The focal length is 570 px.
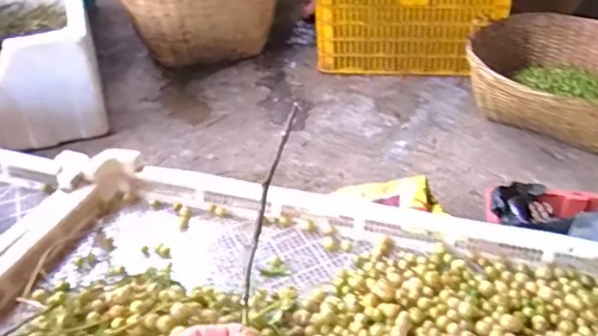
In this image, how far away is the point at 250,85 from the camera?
5.883ft

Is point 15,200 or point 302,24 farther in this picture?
point 302,24

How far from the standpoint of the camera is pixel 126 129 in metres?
1.587

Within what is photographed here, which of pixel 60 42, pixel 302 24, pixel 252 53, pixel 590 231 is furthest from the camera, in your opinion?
pixel 302 24

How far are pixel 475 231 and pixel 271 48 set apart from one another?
136.0cm

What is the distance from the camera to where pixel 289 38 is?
2.051 m

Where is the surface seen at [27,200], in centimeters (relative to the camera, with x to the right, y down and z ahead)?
(-41.3, 4.9, 89.0)

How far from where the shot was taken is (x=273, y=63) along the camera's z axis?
74.64 inches

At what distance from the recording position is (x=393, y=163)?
140.4 cm

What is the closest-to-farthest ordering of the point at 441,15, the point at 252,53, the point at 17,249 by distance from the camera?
the point at 17,249
the point at 441,15
the point at 252,53

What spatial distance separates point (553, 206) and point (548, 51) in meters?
0.806

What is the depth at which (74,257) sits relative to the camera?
76.1 centimetres

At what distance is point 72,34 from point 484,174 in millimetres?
1056

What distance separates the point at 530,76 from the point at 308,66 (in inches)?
27.40

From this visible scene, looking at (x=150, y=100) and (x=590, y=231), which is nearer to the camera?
(x=590, y=231)

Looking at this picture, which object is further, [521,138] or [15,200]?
[521,138]

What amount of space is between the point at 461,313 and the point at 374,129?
95.9 centimetres

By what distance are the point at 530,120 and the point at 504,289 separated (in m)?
0.841

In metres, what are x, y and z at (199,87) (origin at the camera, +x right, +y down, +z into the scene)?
(-0.315, -0.255, 1.812)

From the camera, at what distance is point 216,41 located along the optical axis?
1.809m

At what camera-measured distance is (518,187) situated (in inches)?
40.00

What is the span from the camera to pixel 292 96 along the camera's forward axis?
5.636 feet

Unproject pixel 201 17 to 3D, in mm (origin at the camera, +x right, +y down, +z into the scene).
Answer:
(-298, -463, 1746)
